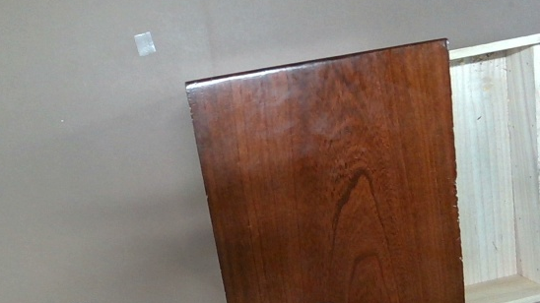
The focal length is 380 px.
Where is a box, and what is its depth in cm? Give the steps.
Location: (333, 206)
Endpoints: (215, 237), (456, 197)
Apparent span = sqrt((456 - 215)^2 + (237 - 197)^2) = 244 px
Physical span: about 25.1 cm
Depth = focal length * physical span / apparent span = 380 * 25.1 / 244 = 39.1 cm
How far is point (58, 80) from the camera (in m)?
0.548
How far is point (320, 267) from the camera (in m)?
0.396
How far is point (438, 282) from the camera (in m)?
0.407
